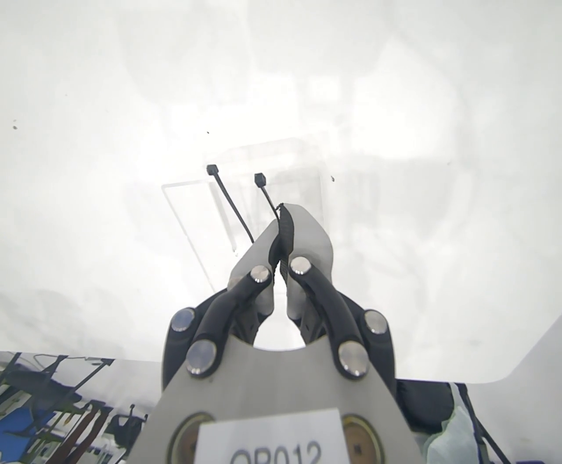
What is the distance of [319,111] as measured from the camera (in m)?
0.118

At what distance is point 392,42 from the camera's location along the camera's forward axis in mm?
98

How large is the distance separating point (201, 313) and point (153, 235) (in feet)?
0.497

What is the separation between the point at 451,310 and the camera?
187mm

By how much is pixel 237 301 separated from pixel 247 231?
93 millimetres

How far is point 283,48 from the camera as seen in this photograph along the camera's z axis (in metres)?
0.104

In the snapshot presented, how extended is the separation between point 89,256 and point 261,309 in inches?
9.68

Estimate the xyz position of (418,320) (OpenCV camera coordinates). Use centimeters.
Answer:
(12.8, 10.5, 19.9)

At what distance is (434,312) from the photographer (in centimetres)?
19.1

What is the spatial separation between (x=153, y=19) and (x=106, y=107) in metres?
0.064

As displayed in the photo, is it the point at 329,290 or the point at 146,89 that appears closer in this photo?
the point at 329,290

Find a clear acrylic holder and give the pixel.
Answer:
[194,220]

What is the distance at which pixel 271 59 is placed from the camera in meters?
0.107

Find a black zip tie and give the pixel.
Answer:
(268,193)

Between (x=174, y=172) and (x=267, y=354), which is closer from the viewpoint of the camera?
(x=267, y=354)

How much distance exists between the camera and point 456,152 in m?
0.119

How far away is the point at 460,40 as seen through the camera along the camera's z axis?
95 mm

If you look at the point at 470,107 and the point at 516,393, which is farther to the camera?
the point at 516,393

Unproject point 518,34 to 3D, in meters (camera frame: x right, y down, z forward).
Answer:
(0.107, -0.087, 0.091)
